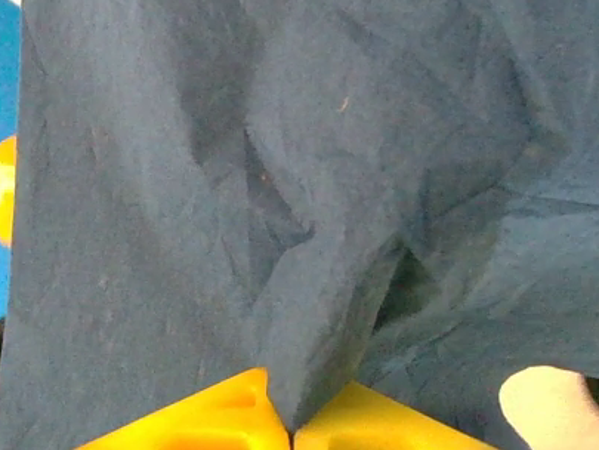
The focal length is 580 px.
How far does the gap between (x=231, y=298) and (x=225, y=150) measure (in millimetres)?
27

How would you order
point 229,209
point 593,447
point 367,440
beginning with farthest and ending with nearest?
point 593,447, point 229,209, point 367,440

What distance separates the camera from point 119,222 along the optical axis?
116 mm

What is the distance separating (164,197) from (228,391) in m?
0.043

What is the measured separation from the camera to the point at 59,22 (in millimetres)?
118

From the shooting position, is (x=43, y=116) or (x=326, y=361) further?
(x=43, y=116)

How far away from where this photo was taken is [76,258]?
0.116 meters

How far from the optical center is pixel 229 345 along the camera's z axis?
0.341ft

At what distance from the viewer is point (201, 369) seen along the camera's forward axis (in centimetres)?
10.7

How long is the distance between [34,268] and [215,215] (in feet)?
0.135

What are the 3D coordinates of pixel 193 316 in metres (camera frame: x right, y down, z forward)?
(-0.020, 0.017, 0.109)

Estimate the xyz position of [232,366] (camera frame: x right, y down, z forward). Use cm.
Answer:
(-1.2, 2.5, 10.4)

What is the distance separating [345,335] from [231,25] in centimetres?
6.3

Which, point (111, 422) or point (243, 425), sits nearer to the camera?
point (243, 425)

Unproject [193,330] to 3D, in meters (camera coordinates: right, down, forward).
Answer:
(-0.020, 0.020, 0.109)

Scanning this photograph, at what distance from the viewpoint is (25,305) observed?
0.116 m

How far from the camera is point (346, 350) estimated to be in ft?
0.261

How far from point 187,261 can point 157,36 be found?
43 mm

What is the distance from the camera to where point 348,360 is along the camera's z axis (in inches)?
3.17

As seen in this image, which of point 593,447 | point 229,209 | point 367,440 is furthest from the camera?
point 593,447

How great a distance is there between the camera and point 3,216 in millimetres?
714
